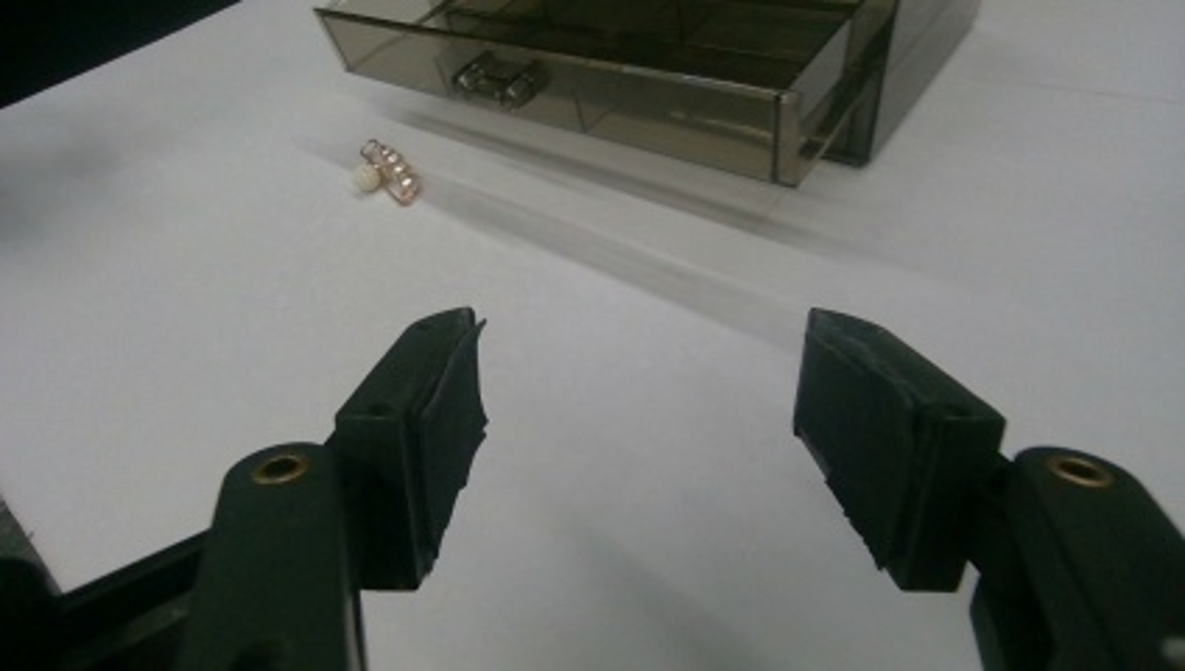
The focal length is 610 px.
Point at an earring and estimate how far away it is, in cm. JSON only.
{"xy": [387, 169], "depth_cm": 27.3}
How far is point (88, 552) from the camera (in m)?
0.17
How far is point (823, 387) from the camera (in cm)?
9.4
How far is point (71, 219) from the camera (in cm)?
30.1
